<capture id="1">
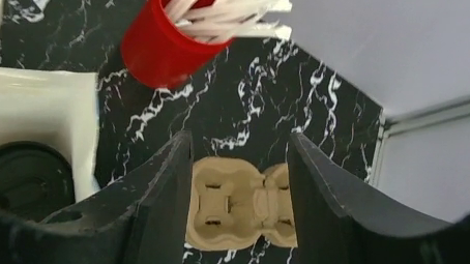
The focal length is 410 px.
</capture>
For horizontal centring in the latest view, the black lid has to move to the right.
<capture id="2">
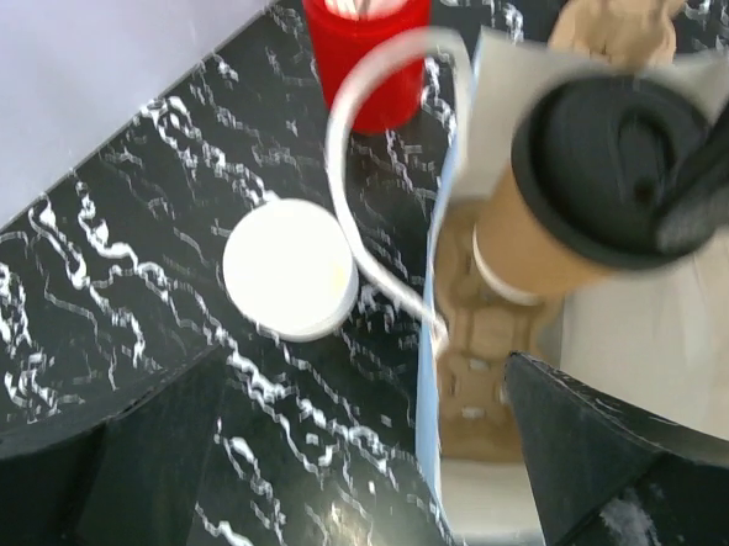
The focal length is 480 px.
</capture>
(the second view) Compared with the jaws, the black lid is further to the right in the image.
